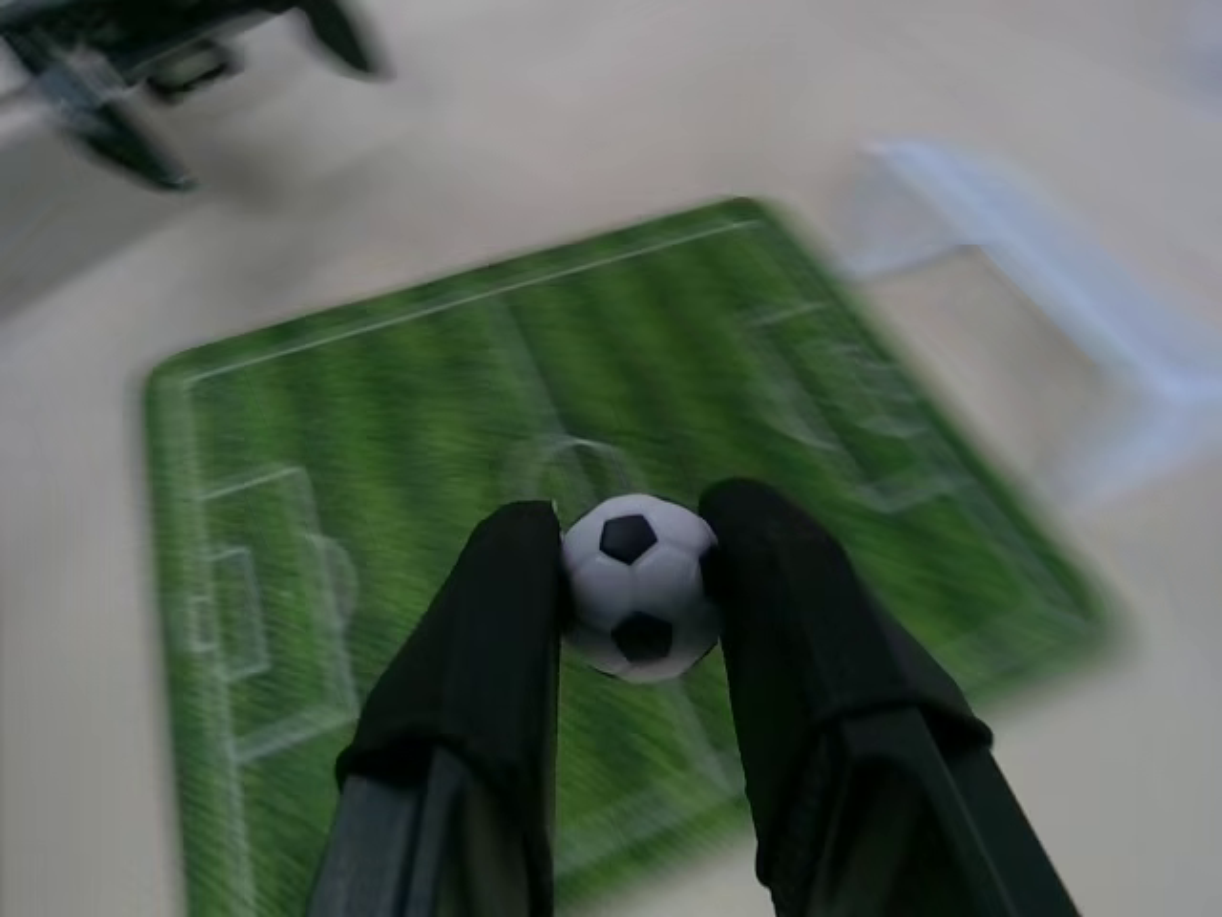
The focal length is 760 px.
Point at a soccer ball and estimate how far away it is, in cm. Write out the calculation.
Pixel: (642, 589)
Opposite edges: (639, 493), (643, 682)
Span in pixels = sqrt((643 - 639)^2 + (682 - 493)^2) = 189 px
Actual span: about 2.2 cm
Distance from the camera = focal length * actual span / span in pixels = 760 * 2.2 / 189 = 8.8 cm
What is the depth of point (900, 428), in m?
0.22
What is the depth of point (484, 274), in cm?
26.8
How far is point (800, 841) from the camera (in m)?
0.07
